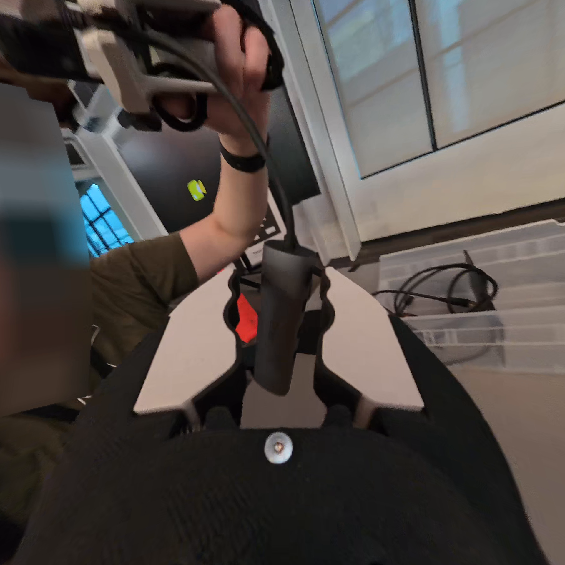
i need the depth for the spot at pixel (233, 318)
(in meters) No need to be exact.
Answer: 0.1 m
Could you work out the distance between the spot at pixel (365, 207) and the spot at pixel (513, 135)?
[A] 1.3 m [B] 2.4 m
Answer: A
Camera-wise, the spot at pixel (300, 149) or the spot at pixel (6, 557), which is closer?
[A] the spot at pixel (300, 149) [B] the spot at pixel (6, 557)
Answer: B
